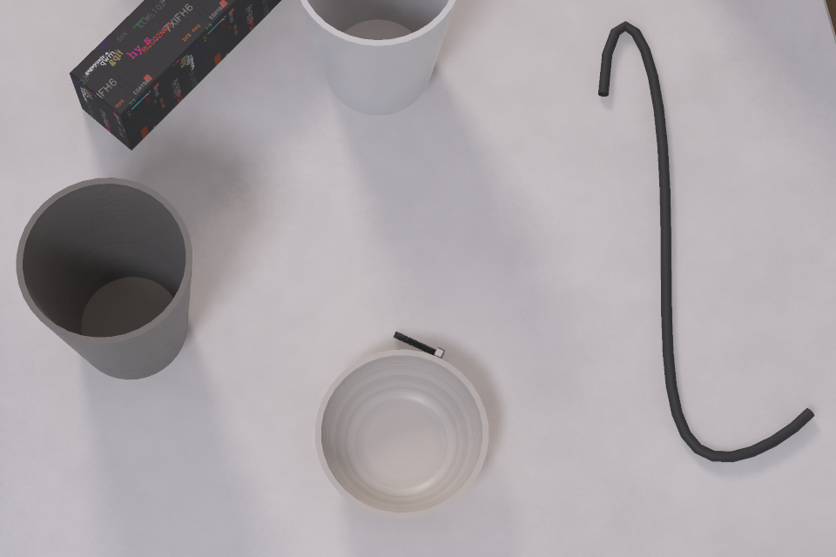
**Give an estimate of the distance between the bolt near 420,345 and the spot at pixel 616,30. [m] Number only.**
0.21

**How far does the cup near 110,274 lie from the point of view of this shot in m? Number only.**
0.98

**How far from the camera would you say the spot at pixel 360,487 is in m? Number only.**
0.95

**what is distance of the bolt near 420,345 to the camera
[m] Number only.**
0.98

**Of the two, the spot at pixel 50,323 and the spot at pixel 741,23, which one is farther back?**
spot at pixel 741,23

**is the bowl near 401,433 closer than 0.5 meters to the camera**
no

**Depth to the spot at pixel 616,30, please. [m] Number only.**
1.04

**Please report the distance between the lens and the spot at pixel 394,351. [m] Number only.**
0.96

